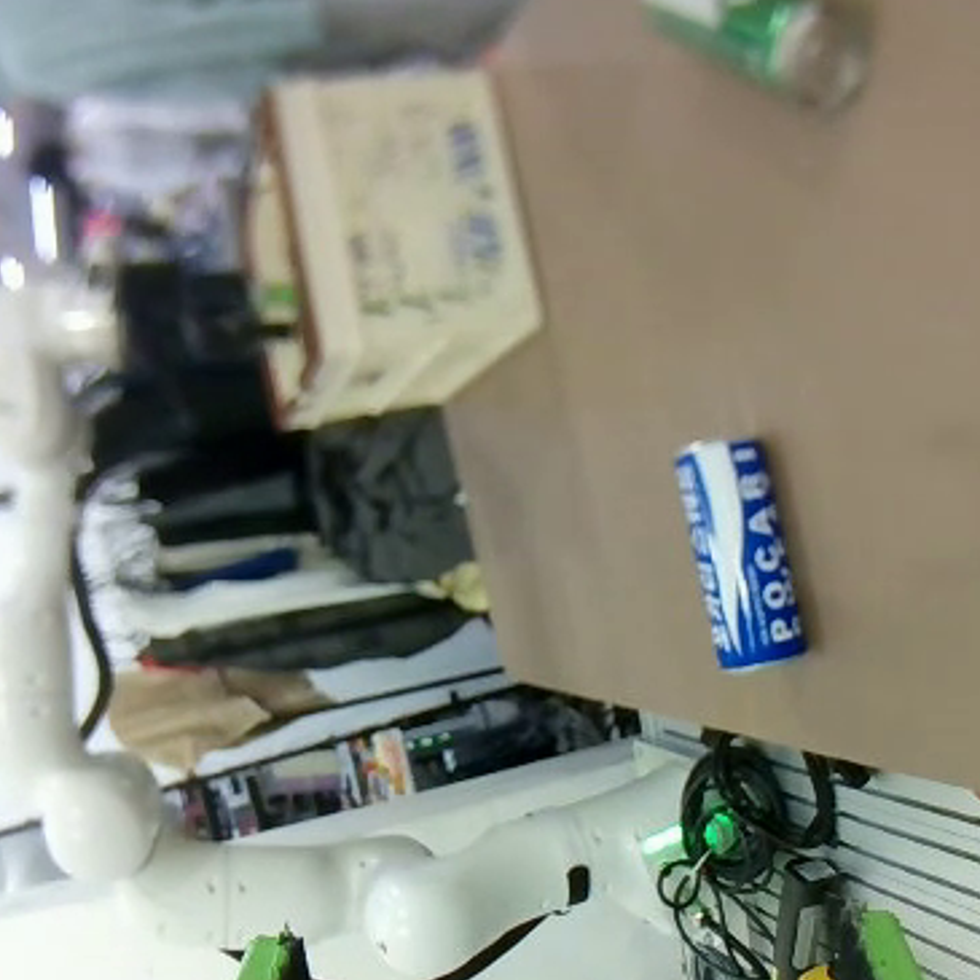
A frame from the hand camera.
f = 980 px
Query: Determine the physical width of the blue can at pixel [742, 549].
Result: 0.053 meters.
Query: Give me the longest visible dimension of the blue can at pixel [742, 549].
Result: 0.131 meters.
Query: So how far away from us is the blue can at pixel [742, 549] in this picture?
Result: 0.542 meters.
